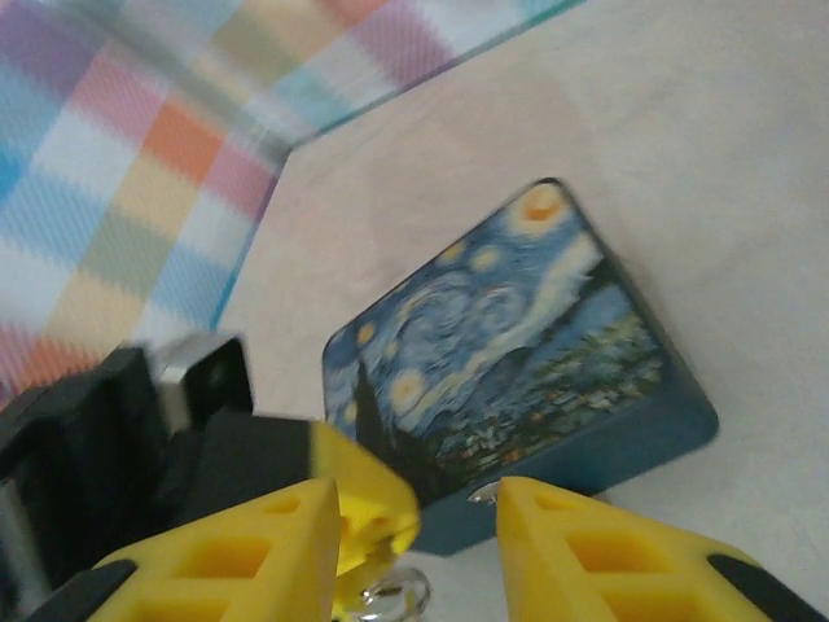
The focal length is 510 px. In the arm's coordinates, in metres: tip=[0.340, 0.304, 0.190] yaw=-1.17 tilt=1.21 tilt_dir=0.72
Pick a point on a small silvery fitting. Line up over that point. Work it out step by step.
Small silvery fitting: pixel (486, 493)
Going straight down, the gripper lands at: (705, 598)
Gap right in the picture ≈ -0.055 m
Gap up in the picture ≈ 0.039 m
Picture right, in the arm's axes = (cos(yaw), sin(yaw)) = (cos(-1.17), sin(-1.17)) = (0.390, -0.921)
Picture up, in the arm's axes = (-sin(yaw), cos(yaw)) = (0.921, 0.390)
Move = gap right * picture right + gap up * picture up = -0.055 * (0.390, -0.921) + 0.039 * (0.921, 0.390) = (0.014, 0.066) m
New position = tip + move = (0.340, 0.304) + (0.014, 0.066) = (0.354, 0.370) m
Length of the move = sqrt(0.014^2 + 0.066^2) = 0.067 m
Already lined up (within 0.02 m)? 0.067 >= 0.02, so no
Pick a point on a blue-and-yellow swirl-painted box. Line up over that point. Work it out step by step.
Blue-and-yellow swirl-painted box: pixel (505, 351)
Going straight down, the gripper lands at: (705, 598)
Gap right in the picture ≈ -0.030 m
Gap up in the picture ≈ 0.092 m
Picture right, in the arm's axes = (cos(yaw), sin(yaw)) = (cos(-1.17), sin(-1.17)) = (0.390, -0.921)
Picture up, in the arm's axes = (-sin(yaw), cos(yaw)) = (0.921, 0.390)
Move = gap right * picture right + gap up * picture up = -0.030 * (0.390, -0.921) + 0.092 * (0.921, 0.390) = (0.073, 0.064) m
New position = tip + move = (0.340, 0.304) + (0.073, 0.064) = (0.413, 0.368) m
Length of the move = sqrt(0.073^2 + 0.064^2) = 0.097 m
Already lined up (within 0.02 m)? 0.097 >= 0.02, so no
